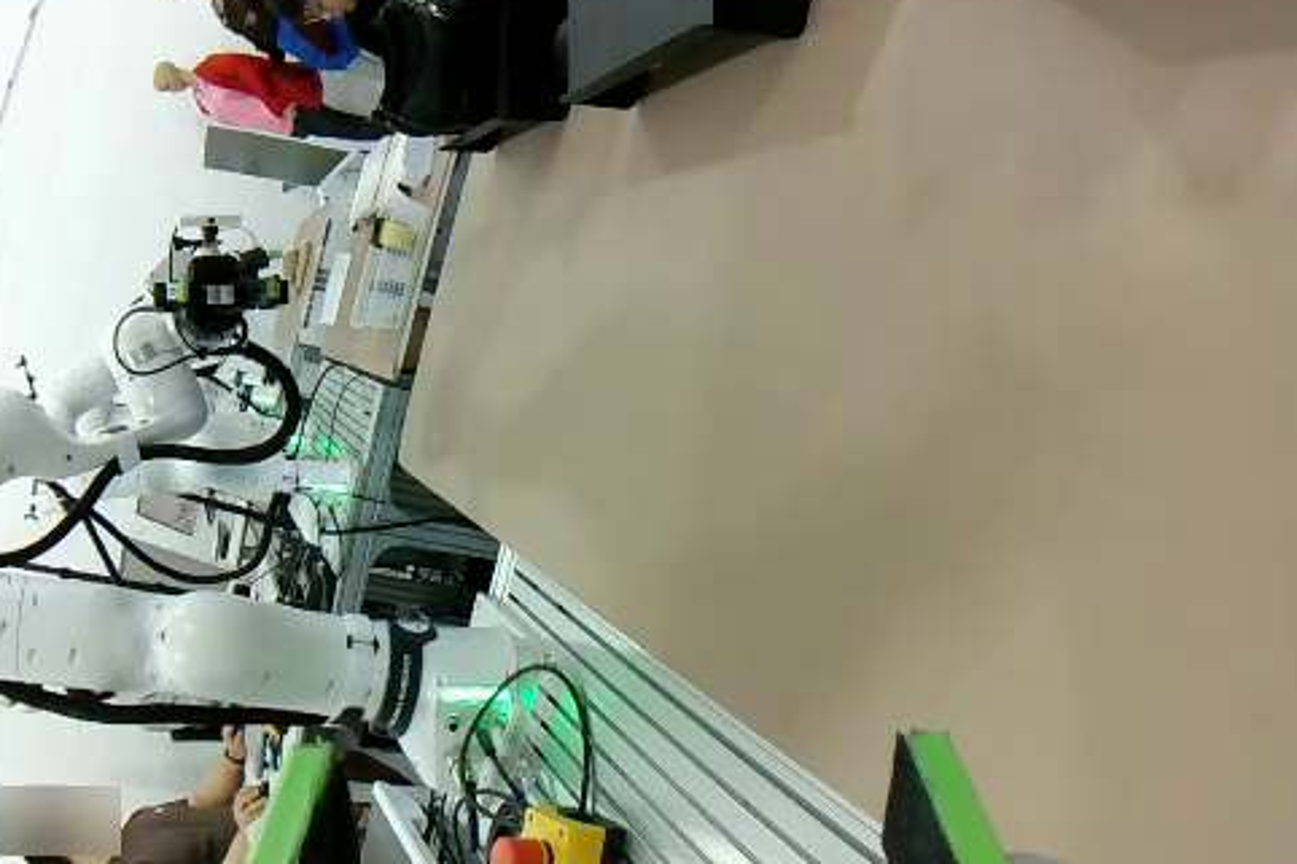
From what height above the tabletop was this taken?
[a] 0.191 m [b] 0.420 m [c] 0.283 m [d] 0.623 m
[c] 0.283 m
